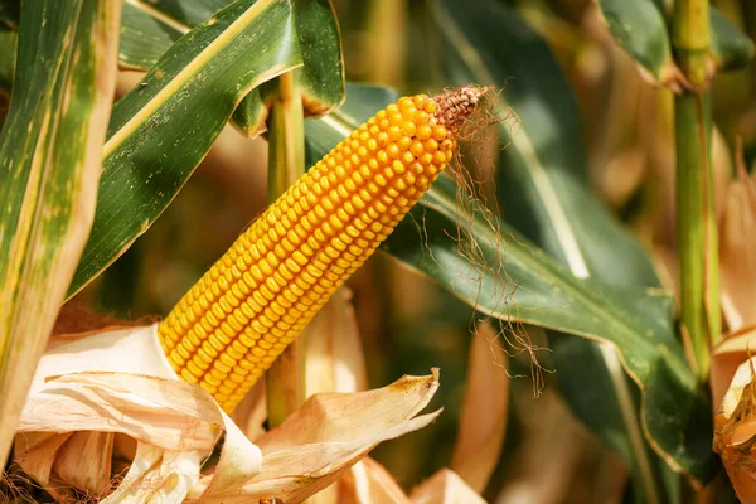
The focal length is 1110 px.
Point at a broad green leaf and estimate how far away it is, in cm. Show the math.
Pixel: (541, 294)
Edge pixels: (310, 124), (707, 422)
Apparent size = sqrt((707 - 310)^2 + (422 - 124)^2) = 496 px
True size ≈ 30.5 cm
Distance from the camera = focal length * true size / apparent size = 1110 * 30.5 / 496 = 68.3 cm
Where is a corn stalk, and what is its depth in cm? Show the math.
Pixel: (279, 183)
Edge pixels: (281, 422), (289, 72)
Apparent size = sqrt((289 - 281)^2 + (422 - 72)^2) = 350 px
True size ≈ 20.0 cm
Distance from the camera = focal length * true size / apparent size = 1110 * 20.0 / 350 = 63.4 cm
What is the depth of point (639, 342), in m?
0.689
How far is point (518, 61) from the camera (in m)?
0.858
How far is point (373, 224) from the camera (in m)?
0.566
